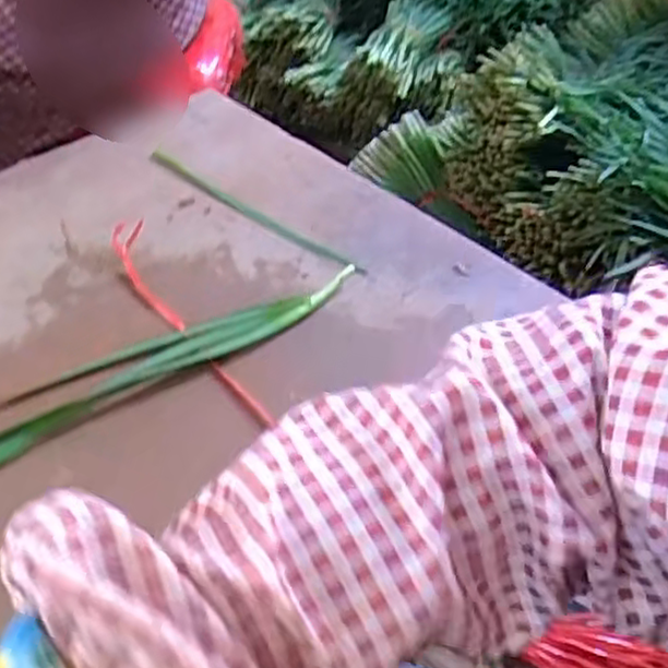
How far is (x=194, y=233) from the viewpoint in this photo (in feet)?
2.023

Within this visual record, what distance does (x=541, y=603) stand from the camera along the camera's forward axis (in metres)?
0.261

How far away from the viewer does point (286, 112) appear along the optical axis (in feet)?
4.283

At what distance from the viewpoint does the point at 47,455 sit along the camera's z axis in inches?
18.04

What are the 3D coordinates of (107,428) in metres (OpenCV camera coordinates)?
(-0.139, 0.058, 0.479)

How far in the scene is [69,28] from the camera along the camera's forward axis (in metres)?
0.880

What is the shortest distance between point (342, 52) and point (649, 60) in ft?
1.601

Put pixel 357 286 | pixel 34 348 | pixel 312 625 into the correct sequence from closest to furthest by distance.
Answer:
pixel 312 625, pixel 34 348, pixel 357 286

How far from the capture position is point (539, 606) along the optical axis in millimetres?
262

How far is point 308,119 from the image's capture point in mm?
1302

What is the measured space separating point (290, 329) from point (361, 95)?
0.778 meters

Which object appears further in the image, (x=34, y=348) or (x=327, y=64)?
(x=327, y=64)

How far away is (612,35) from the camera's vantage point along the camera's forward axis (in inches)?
53.74

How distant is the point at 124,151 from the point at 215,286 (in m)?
0.183

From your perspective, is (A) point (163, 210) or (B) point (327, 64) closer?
(A) point (163, 210)

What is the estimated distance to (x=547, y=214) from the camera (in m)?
0.959

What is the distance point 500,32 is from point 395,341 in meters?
0.878

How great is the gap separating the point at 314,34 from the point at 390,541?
1197mm

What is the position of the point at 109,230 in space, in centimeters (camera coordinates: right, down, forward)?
(-17.1, -7.8, 59.7)

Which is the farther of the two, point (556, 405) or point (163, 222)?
point (163, 222)

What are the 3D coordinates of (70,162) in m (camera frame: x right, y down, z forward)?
(-0.224, -0.146, 0.665)

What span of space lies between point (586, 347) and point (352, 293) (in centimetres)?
34.2

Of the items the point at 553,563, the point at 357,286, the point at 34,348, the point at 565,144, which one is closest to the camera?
the point at 553,563
